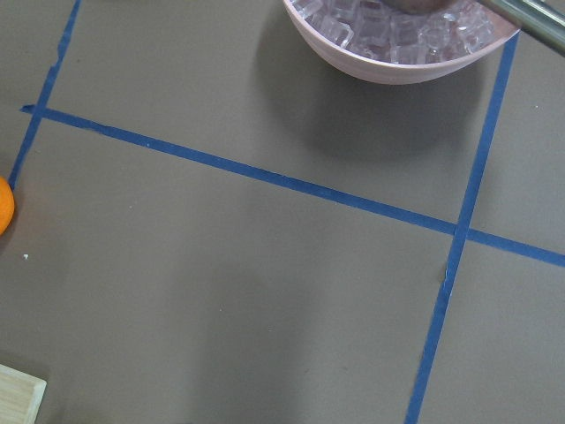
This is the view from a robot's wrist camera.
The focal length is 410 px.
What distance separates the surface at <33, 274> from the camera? 14.6 inches
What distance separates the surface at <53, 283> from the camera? 14.5 inches
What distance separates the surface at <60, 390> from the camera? 14.1 inches
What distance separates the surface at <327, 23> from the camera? 12.8 inches
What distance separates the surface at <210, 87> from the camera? 14.9 inches
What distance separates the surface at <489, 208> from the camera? 13.8 inches
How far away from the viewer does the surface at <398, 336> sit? 13.5 inches
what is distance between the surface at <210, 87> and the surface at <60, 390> 11.9 inches
